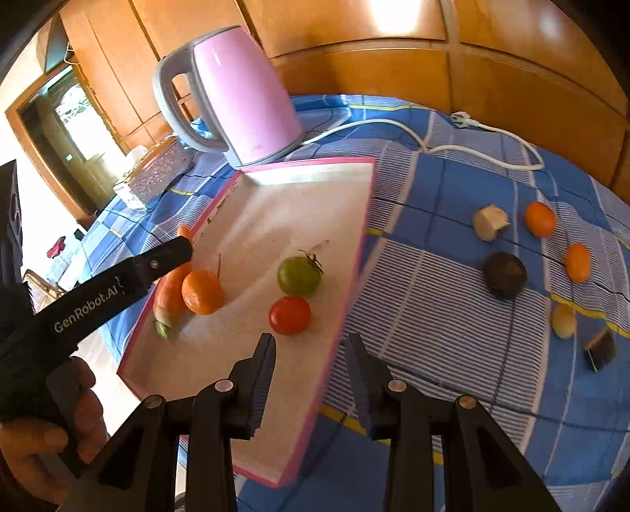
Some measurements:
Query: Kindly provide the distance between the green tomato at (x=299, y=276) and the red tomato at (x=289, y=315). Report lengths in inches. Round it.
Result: Roughly 1 in in a straight line.
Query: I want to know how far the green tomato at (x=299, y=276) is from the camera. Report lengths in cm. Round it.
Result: Roughly 17 cm from the viewpoint.
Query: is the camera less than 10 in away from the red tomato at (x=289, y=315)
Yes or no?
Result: yes
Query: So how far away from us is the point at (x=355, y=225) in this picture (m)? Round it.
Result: It's 0.22 m away.
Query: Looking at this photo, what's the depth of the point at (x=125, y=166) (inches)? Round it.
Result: The camera is 15 in from the point at (x=125, y=166).
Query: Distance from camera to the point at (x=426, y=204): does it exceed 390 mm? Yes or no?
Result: no
